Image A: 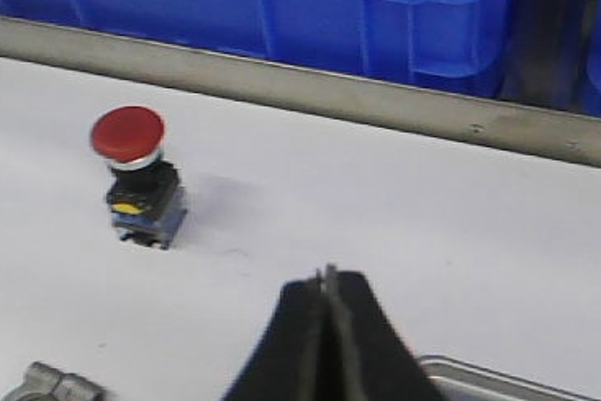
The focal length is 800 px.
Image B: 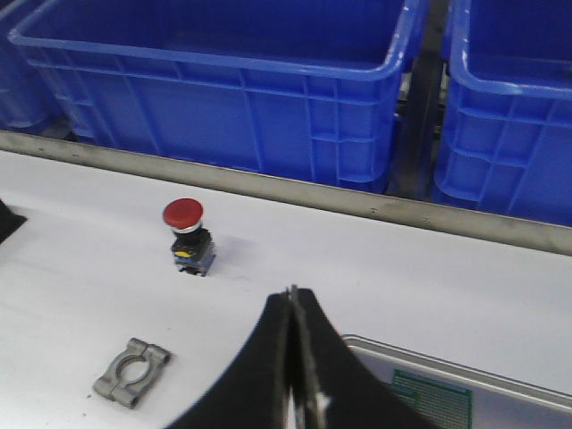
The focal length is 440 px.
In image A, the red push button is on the left.
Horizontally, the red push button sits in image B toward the left.
